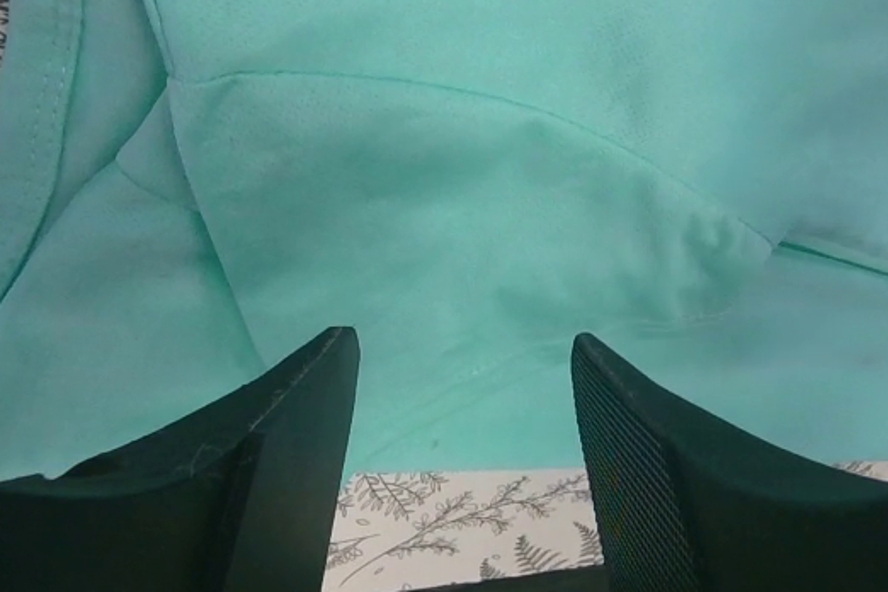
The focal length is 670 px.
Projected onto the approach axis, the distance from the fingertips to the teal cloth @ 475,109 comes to 0.06 meters.
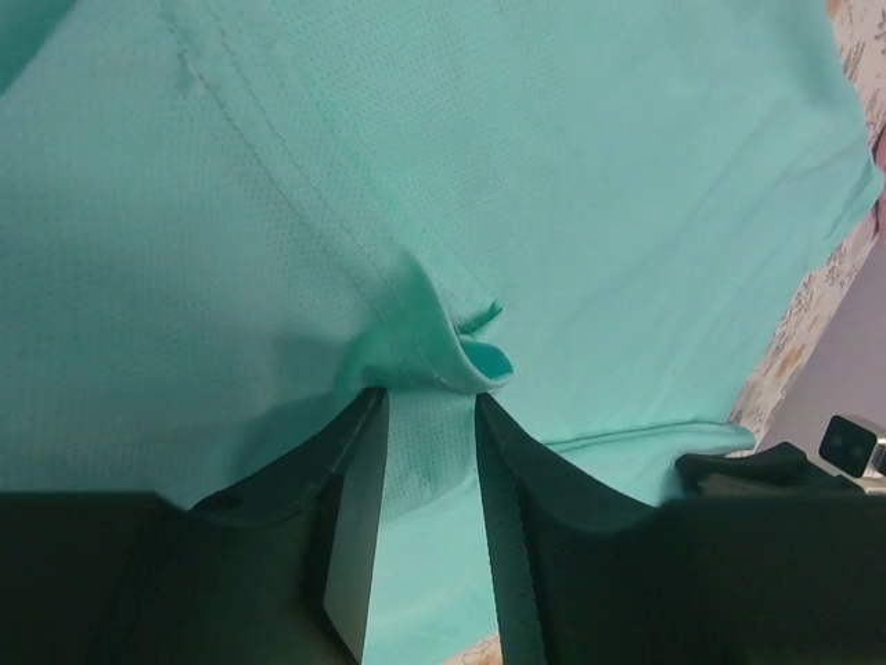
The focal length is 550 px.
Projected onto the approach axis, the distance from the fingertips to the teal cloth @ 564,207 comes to 0.07 meters.
